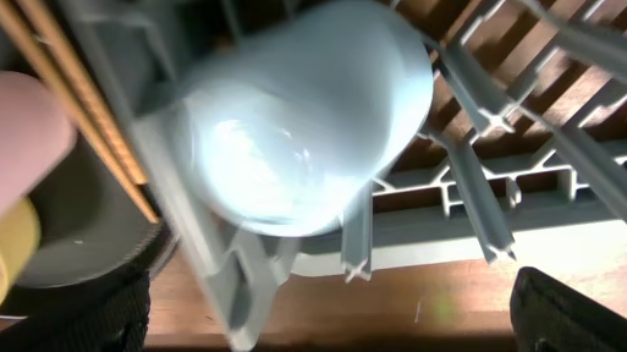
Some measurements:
Operator: how far is the pink cup away from the gripper tips
Report lengths in mm. Tell me briefly.
Robot: Close to 192 mm.
